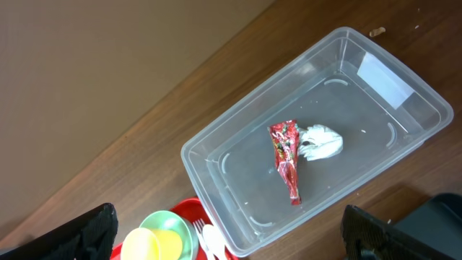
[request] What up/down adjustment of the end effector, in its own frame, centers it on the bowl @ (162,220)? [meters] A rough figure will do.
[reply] down by 0.25 meters
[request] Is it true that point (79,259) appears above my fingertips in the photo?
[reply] no
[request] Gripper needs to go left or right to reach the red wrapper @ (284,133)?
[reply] right
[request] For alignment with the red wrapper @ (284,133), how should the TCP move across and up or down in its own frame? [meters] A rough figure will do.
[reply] right by 0.09 meters and down by 0.09 meters
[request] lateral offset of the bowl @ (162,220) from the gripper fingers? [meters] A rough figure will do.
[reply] left by 0.12 meters
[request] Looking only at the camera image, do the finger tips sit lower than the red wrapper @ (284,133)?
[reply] yes
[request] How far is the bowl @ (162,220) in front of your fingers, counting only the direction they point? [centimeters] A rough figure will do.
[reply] 24 centimeters
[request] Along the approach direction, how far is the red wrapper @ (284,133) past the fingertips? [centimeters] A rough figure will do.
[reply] 27 centimeters
